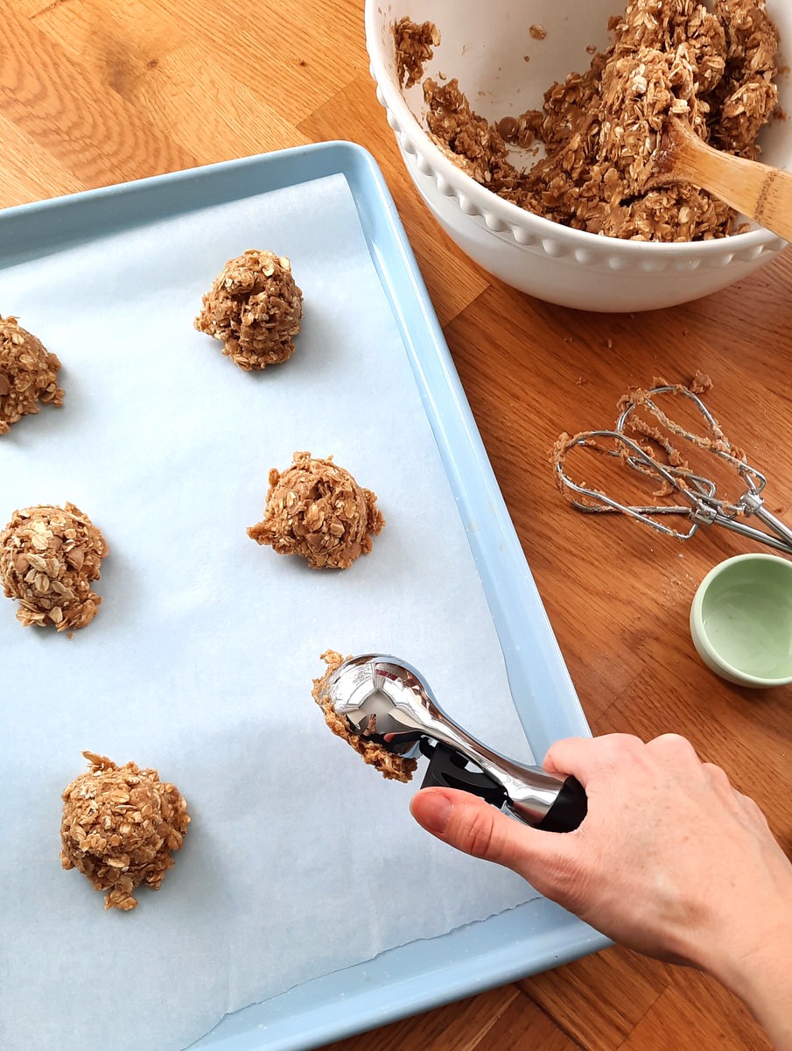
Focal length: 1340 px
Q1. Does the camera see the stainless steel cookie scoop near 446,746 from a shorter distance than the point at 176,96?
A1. yes

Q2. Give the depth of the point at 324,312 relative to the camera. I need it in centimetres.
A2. 59.3 centimetres

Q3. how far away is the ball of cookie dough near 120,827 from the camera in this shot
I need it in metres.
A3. 0.491 metres

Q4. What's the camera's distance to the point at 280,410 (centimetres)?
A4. 57.8 centimetres

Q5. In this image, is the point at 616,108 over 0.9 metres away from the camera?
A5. no

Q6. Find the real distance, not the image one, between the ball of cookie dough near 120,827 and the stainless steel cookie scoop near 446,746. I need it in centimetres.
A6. 12.8 centimetres

